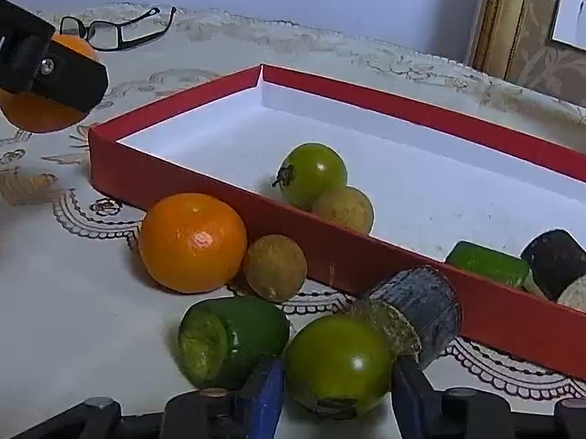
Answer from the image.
A grasp on the green fruit at (336, 362) requires a jaw opening of about 1 in.
The camera is separated from the tan fruit at (274, 267) by 8 in.
As the crow flies, the green tomato at (309, 170) to the tan fruit at (274, 267) is 3 in.
